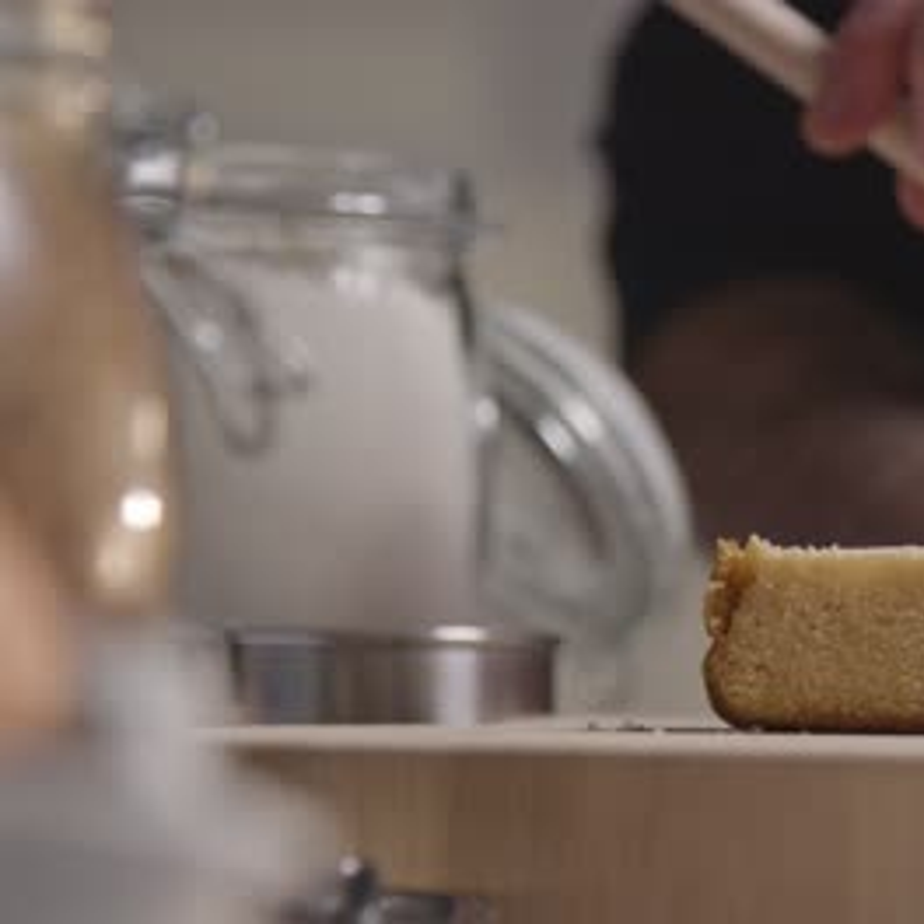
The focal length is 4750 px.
Q: How much length does the glass jar at <386, 411> have?
[A] 36 centimeters
[B] 10 centimeters
[C] 19 centimeters
A: C
Q: What distance separates the glass jar at <386, 411> from the camera?
[A] 290 centimeters
[B] 621 centimeters
[C] 136 centimeters
[D] 1326 centimeters
A: C
Q: gripper aperture needed for the glass jar at <386, 411>?
[A] 6 centimeters
[B] 12 centimeters
A: B
Q: Give the depth of the metal clasp on jar at <229, 351> relative to the camera.
[A] 75 centimeters
[B] 133 centimeters
A: B
